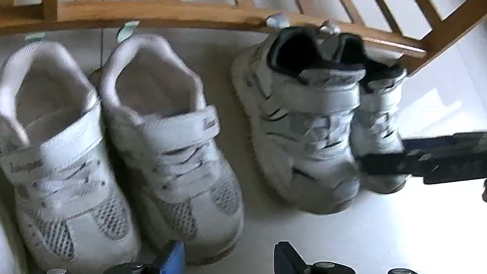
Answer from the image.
**Question:** Any idea how wide the white sneaker near <164, 127> is in millimeters? Number only.
**Answer:** 57

**Question:** Between the white sneaker near <164, 127> and the slatted bamboo-coloured wooden rack, which is nearer the lens?
**Answer:** white sneaker

**Question:** The white sneaker near <164, 127> from the broad strap near <28, 165>, distance in millimeters? Number only.
**Answer:** 75

**Question:** what is distance of the broad strap near <28, 165> to the camera
Report lengths in millimeters. Number only.
**Answer:** 161

